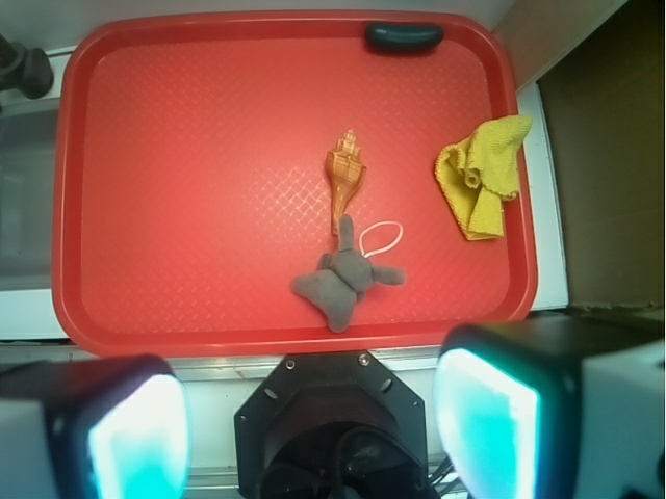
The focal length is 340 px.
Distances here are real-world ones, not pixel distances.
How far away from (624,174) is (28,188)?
51.6cm

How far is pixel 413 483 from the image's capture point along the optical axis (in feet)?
0.632

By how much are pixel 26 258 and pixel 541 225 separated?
480 mm

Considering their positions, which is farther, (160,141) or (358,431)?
(160,141)

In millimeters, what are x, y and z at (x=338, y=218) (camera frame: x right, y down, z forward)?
(19, -31, 298)

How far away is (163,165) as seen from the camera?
30.0 centimetres

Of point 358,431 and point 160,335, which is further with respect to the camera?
point 160,335

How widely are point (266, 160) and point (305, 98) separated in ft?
0.227

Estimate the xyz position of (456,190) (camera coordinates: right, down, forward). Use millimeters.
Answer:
(125, -57, 304)

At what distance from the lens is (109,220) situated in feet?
0.964

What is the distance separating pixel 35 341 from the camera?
0.949ft

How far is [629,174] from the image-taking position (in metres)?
0.248

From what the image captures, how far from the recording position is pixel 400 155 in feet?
1.021

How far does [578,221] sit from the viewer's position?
30.3 cm

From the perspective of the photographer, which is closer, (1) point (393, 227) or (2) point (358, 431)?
(2) point (358, 431)

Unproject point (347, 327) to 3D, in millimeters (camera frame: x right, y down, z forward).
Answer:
(26, 63, 295)

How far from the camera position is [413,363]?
0.296 m

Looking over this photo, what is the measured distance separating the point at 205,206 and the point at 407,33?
24.3 centimetres

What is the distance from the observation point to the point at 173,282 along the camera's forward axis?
0.292 meters

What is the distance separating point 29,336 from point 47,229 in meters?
0.097

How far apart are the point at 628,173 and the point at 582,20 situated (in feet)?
0.400
